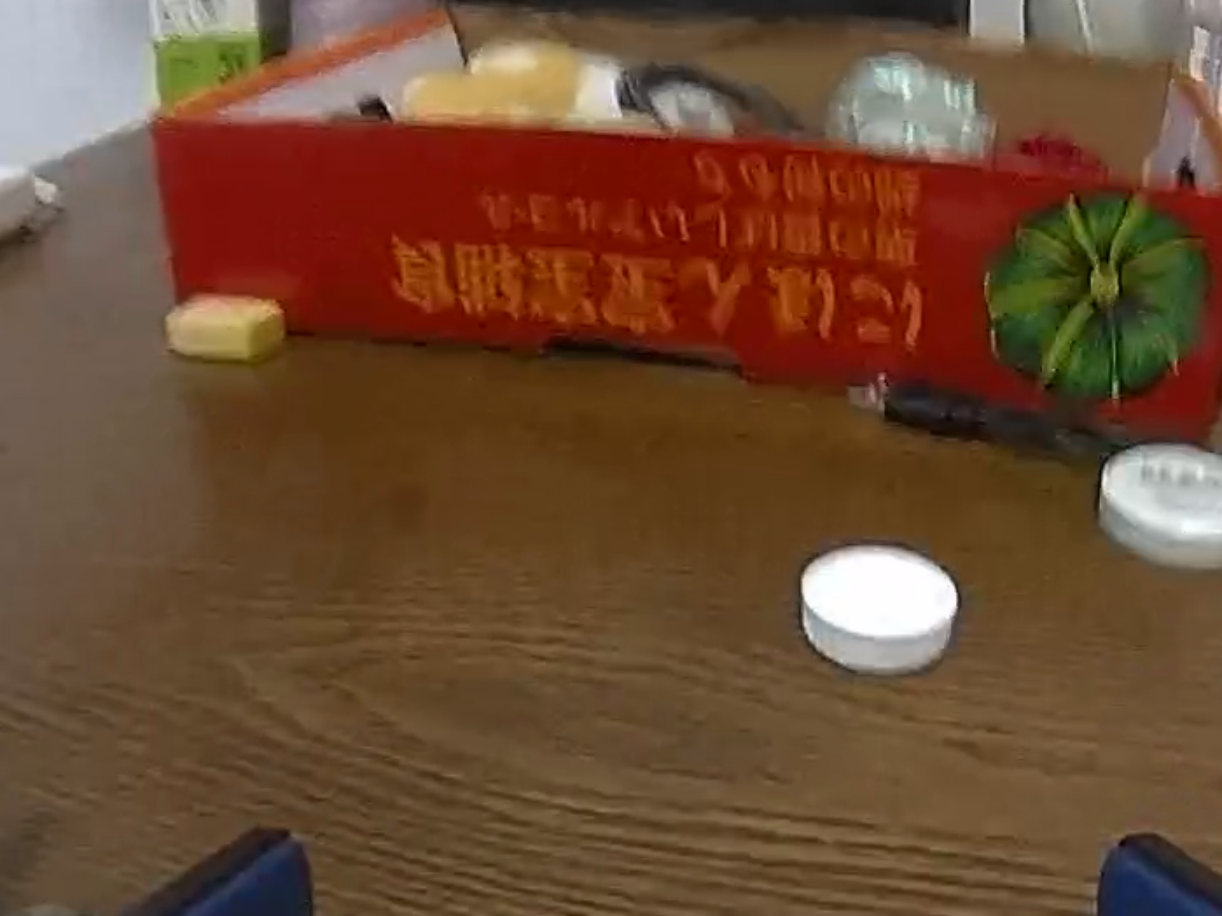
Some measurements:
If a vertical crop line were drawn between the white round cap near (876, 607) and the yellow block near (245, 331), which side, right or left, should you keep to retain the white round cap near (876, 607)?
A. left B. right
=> B.
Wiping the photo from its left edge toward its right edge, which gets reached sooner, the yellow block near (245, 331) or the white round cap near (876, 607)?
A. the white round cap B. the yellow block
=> B.
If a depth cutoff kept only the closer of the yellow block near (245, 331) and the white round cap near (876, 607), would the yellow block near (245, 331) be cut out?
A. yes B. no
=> A.
